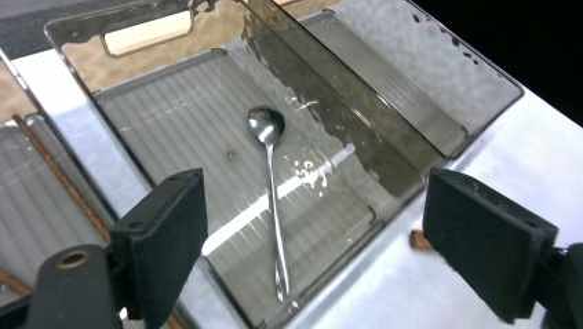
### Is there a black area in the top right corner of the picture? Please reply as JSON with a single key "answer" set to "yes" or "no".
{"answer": "yes"}

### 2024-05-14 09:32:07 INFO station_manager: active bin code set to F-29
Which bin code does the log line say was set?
F-29

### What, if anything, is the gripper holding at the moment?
Nothing

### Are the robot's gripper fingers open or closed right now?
Open

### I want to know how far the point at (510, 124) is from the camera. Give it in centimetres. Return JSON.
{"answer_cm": 38.1}

